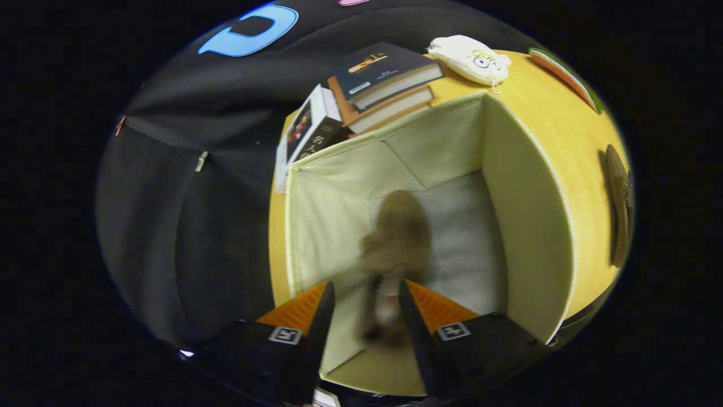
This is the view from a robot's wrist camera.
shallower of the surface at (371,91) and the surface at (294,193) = The surface at (294,193)
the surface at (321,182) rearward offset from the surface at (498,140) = 8.6cm
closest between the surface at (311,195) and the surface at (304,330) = The surface at (304,330)
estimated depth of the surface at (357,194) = 26.0cm
